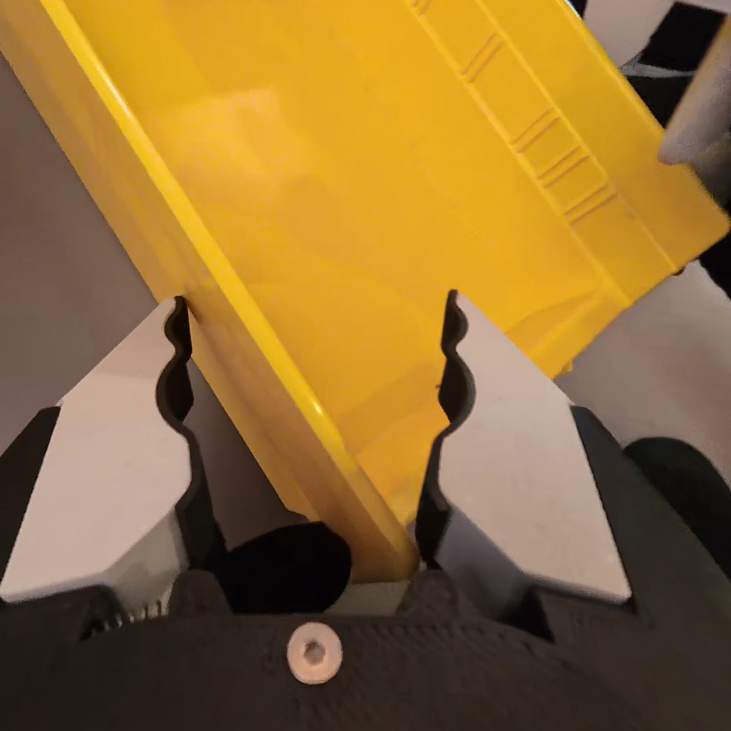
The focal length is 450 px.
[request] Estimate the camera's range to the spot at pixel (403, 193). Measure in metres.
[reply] 0.258 m
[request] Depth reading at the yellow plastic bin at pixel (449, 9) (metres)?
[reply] 0.226 m
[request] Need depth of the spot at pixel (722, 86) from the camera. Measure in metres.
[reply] 0.140 m
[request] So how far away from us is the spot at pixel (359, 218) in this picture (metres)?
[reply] 0.239 m
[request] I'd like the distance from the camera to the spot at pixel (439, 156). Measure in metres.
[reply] 0.262 m
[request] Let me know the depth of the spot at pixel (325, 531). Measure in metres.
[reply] 0.143 m
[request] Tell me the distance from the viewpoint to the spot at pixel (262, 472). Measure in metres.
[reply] 0.184 m
